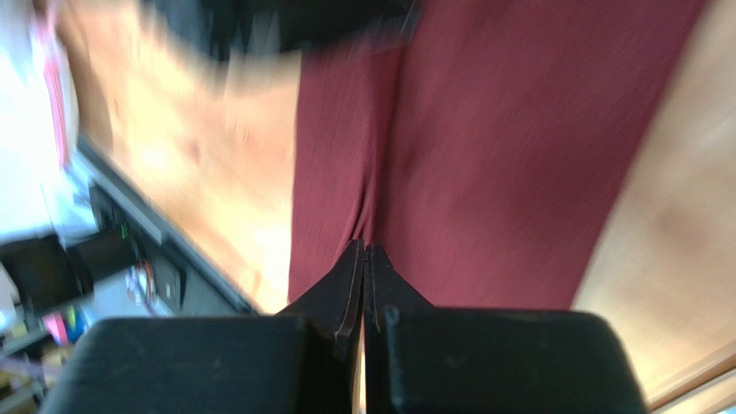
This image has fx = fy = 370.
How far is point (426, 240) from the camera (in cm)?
20.9
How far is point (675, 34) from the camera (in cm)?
12.3
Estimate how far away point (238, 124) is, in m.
0.27
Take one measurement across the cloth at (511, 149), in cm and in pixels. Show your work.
Physical size ~ 17.8 cm
Edge pixels: (297, 141), (633, 155)
Size in the image = sqrt((633 - 297)**2 + (155 - 141)**2) = 336 px
